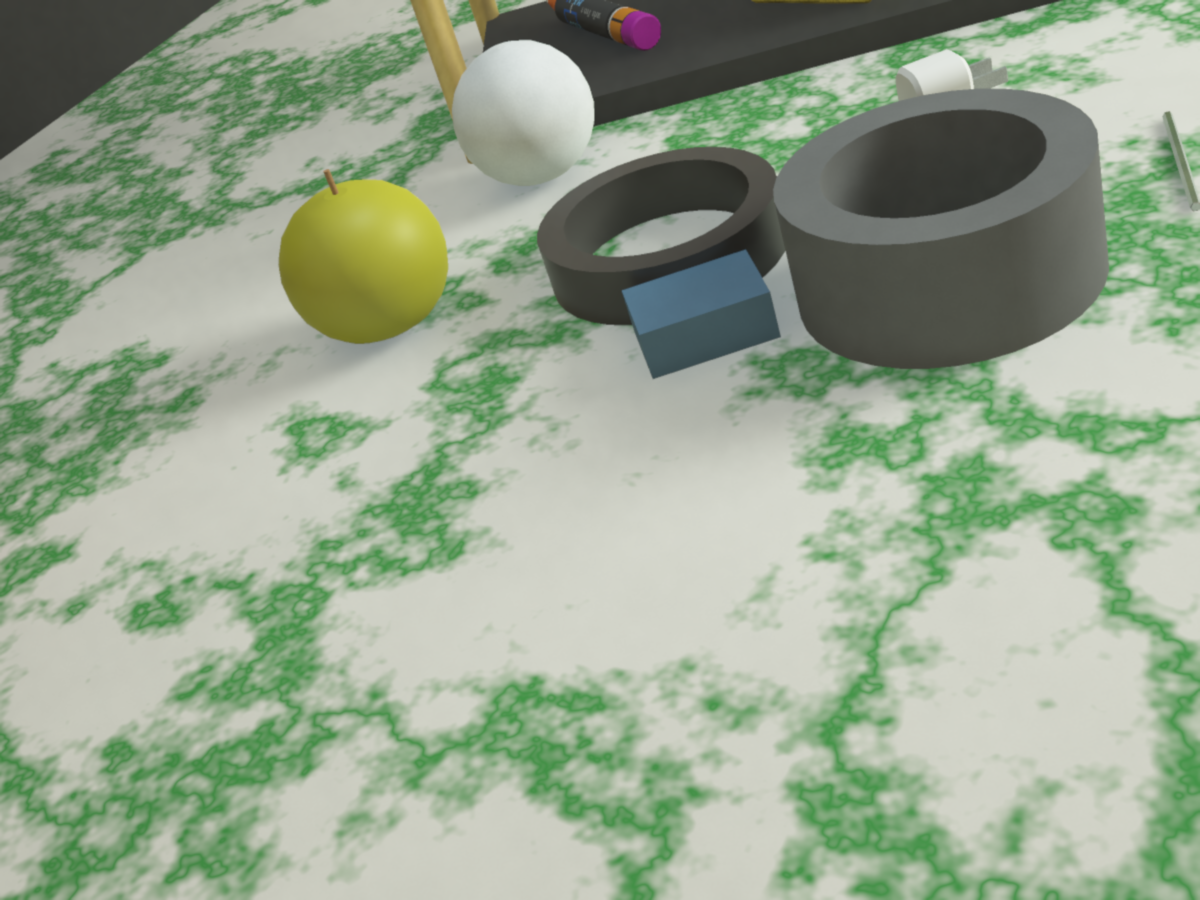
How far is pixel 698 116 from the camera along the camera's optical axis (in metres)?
0.701

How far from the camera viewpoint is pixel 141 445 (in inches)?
23.24

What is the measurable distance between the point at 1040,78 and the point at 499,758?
1.329 feet

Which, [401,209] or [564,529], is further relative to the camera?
[401,209]

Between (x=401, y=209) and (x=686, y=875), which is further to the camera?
(x=401, y=209)

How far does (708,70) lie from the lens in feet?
2.331

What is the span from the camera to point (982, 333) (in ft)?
1.556

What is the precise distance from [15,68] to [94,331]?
356 mm

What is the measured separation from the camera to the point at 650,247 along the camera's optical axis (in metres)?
0.608

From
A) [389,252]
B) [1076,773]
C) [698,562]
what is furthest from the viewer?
[389,252]

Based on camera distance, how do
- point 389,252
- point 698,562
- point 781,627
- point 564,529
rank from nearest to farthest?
1. point 781,627
2. point 698,562
3. point 564,529
4. point 389,252

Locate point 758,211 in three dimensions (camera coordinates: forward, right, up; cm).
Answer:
(55.5, 6.0, 9.0)

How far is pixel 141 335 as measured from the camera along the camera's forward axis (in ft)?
2.212

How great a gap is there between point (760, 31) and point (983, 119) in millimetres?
233

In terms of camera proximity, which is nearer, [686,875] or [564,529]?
[686,875]

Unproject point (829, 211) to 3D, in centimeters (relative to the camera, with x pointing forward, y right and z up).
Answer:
(48.9, 7.7, 8.0)

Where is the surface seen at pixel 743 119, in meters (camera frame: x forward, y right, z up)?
(0.684, 0.067, 0.154)

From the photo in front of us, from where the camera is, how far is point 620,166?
621 mm

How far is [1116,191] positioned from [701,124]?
21.5 centimetres

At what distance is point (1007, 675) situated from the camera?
37.0 cm

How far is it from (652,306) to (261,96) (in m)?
0.472

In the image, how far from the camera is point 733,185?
600 millimetres

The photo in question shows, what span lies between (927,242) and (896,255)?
11 millimetres
